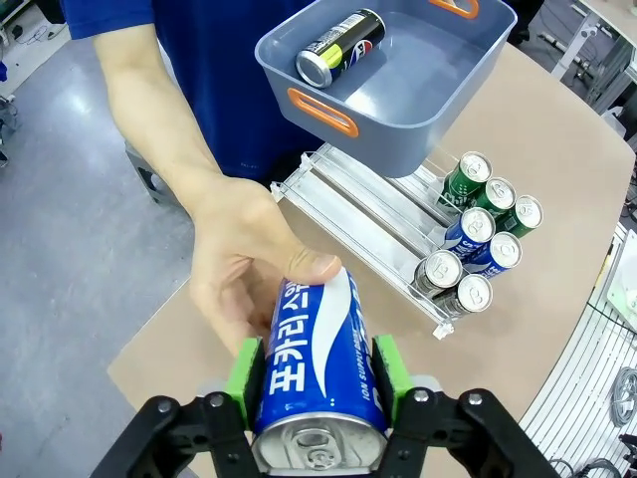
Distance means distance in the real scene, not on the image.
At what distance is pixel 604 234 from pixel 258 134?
0.753m

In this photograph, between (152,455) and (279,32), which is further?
(279,32)

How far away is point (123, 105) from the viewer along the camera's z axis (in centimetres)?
31.1

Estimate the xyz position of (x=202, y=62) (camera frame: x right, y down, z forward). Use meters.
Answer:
(-0.172, -0.261, 0.458)

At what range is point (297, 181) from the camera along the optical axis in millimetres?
624

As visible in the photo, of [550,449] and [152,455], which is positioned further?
[550,449]

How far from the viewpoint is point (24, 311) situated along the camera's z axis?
4.492 ft

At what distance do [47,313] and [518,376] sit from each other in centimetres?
189.9

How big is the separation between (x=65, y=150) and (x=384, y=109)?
6.769 feet

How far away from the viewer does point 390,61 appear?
1.337 ft

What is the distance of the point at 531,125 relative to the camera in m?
0.682

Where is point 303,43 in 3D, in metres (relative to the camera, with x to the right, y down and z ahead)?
(-0.020, -0.232, 0.375)

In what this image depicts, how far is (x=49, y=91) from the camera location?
1846 mm

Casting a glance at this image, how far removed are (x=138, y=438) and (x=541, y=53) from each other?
2845 mm

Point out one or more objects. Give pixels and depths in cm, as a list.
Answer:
- blue Pocari Sweat can [316,344]: 13.1 cm
- dispenser [359,218]: 60.6 cm

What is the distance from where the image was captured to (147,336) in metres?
0.548

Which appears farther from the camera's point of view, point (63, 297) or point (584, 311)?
point (63, 297)

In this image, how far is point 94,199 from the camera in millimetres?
1578
